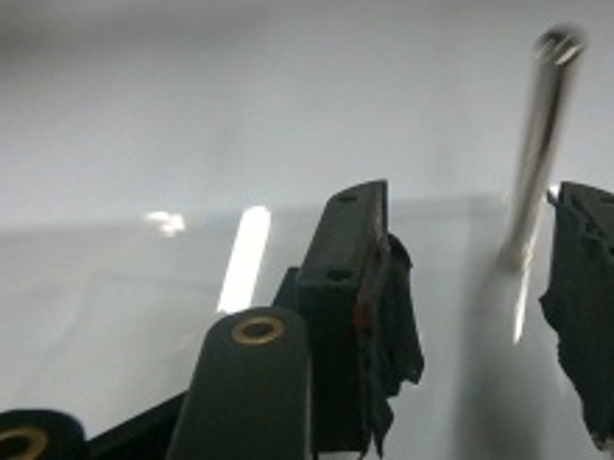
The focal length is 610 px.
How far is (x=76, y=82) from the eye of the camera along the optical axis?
0.201m

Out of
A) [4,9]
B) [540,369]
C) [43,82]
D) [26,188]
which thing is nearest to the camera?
[540,369]

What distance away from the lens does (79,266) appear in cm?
16.7

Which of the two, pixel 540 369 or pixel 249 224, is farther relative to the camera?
pixel 249 224

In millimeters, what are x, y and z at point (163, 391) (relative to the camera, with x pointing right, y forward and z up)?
(-31, 145, -36)

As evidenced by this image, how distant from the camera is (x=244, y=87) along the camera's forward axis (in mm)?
184

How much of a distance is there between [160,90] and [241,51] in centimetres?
2.7

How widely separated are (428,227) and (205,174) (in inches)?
2.50

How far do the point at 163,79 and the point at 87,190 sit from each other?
4.1cm

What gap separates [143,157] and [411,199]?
0.077 m

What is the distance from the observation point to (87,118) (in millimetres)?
192

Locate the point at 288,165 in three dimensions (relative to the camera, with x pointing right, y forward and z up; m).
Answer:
(-0.004, 0.167, 0.017)

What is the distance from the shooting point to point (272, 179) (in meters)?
0.166

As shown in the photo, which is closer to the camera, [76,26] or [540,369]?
[540,369]

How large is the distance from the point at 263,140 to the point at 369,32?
4.9 centimetres

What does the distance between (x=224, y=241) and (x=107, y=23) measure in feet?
0.320

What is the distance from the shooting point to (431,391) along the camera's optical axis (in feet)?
0.427

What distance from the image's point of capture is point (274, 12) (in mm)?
197

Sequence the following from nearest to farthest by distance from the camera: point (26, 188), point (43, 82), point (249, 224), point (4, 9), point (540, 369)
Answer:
1. point (540, 369)
2. point (249, 224)
3. point (26, 188)
4. point (43, 82)
5. point (4, 9)

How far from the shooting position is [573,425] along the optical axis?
0.120 metres

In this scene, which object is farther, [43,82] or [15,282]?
[43,82]

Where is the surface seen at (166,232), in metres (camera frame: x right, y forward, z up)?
(-0.035, 0.166, -0.001)

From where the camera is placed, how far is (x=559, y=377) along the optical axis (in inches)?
4.91
